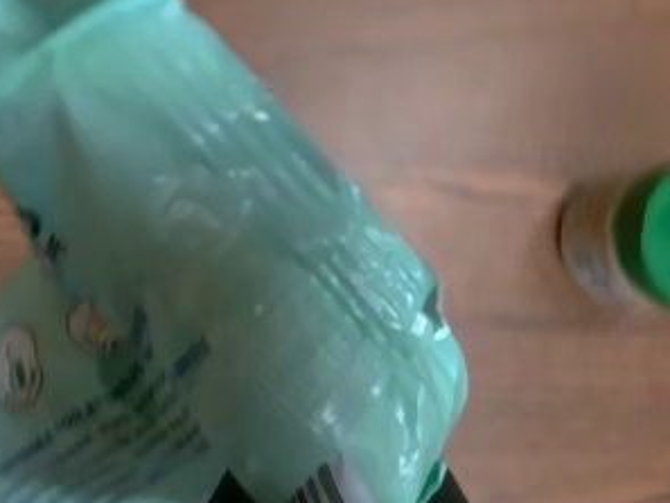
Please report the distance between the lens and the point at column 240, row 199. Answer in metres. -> 0.081 metres.
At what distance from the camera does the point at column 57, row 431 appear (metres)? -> 0.109 metres.
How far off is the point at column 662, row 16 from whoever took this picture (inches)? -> 14.9 inches.
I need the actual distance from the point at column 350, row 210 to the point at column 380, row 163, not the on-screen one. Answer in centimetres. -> 28.8 centimetres.
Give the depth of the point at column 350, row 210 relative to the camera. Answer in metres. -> 0.080 metres.
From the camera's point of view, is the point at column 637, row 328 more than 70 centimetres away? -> No.
